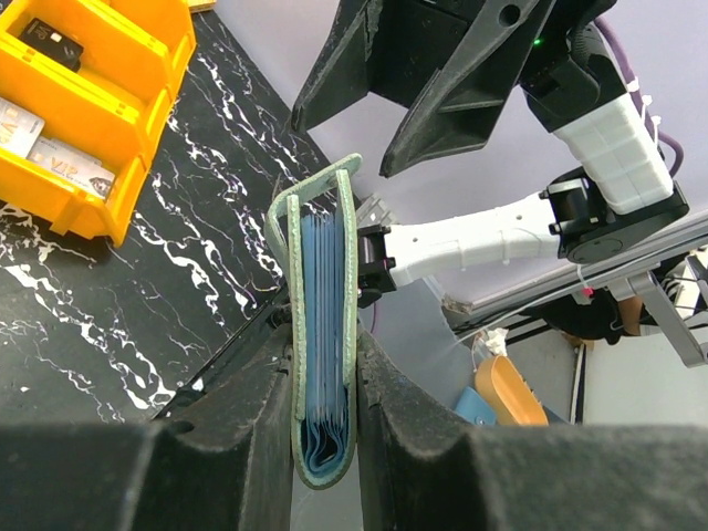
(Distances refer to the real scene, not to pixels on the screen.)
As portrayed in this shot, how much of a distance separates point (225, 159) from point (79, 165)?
206mm

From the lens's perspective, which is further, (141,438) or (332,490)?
(332,490)

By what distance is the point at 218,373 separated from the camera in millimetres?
531

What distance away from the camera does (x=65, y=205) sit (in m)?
0.42

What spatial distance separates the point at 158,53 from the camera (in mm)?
551

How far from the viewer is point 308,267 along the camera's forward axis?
0.12 m

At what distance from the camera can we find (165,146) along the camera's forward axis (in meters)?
0.60

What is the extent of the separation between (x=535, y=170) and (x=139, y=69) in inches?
23.18

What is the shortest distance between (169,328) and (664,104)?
69.0 centimetres

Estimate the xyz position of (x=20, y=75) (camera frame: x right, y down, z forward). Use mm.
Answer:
(-315, -179, 435)

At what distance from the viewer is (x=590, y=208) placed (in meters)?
0.52

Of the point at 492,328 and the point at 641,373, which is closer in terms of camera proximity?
the point at 492,328

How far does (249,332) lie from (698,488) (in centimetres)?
57.3

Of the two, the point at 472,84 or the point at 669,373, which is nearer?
the point at 472,84

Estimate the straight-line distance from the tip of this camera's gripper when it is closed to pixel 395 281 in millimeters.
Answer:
441

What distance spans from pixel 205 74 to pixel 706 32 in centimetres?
66.1

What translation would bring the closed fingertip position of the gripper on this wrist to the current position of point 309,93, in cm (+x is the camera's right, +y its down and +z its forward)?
(-1.0, -9.1, 5.1)

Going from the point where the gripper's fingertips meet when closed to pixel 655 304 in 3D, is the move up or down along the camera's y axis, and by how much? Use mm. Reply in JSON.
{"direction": "down", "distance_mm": 44}

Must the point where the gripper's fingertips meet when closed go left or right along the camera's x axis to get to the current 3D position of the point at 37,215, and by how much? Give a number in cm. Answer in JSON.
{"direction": "left", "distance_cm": 30.0}

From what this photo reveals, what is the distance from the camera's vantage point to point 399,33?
0.783 feet

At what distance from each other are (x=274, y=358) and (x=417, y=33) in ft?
0.64

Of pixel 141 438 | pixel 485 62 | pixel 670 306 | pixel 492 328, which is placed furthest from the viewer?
pixel 492 328

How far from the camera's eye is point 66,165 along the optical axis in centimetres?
49.2

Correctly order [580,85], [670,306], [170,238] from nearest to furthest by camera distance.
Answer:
1. [580,85]
2. [170,238]
3. [670,306]

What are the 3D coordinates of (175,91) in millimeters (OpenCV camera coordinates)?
(-229, -223, 603)

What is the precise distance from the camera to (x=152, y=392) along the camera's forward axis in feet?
1.53

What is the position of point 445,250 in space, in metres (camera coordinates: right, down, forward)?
(0.105, -0.017, 0.561)
